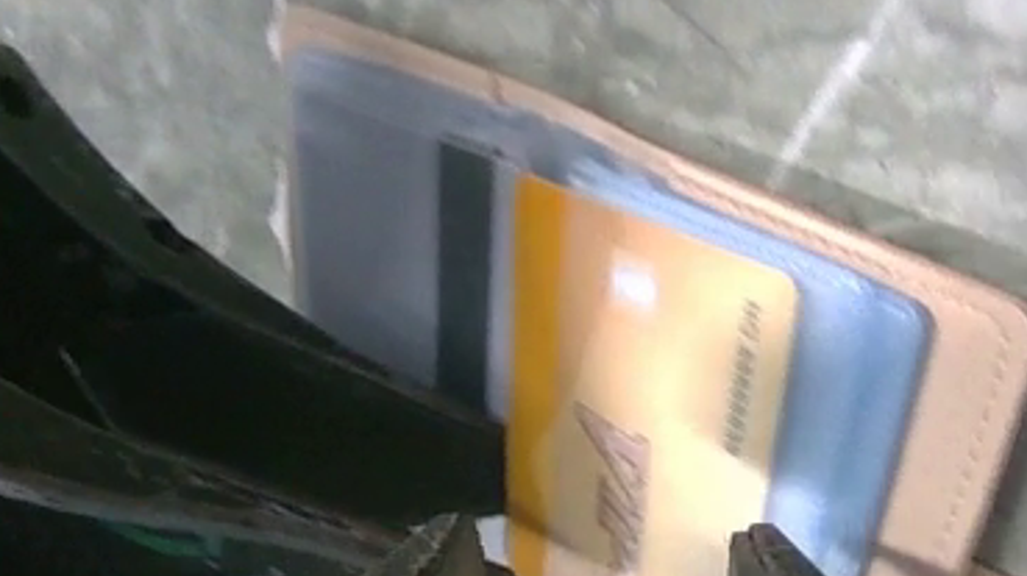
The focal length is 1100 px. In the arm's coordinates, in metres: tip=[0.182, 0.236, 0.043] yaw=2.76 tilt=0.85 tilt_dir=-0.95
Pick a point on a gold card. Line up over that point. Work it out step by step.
Gold card: at (655, 335)
Spot straight below the gripper: (744, 460)
Error right in the picture ≈ -0.019 m
Error up in the picture ≈ 0.015 m
Picture right, in the arm's axes = (cos(yaw), sin(yaw)) = (cos(2.76), sin(2.76)) = (-0.928, 0.372)
Picture up, in the arm's axes = (-sin(yaw), cos(yaw)) = (-0.372, -0.928)
Move = error right · picture right + error up · picture up = -0.019 · (-0.928, 0.372) + 0.015 · (-0.372, -0.928) = (0.012, -0.021) m
New position = tip + move = (0.182, 0.236) + (0.012, -0.021) = (0.194, 0.215) m
Length of the move = √(0.012² + (-0.021)²) = 0.024 m
Lined up before moving (within 0.02 m)? 0.024 ≥ 0.02, so no
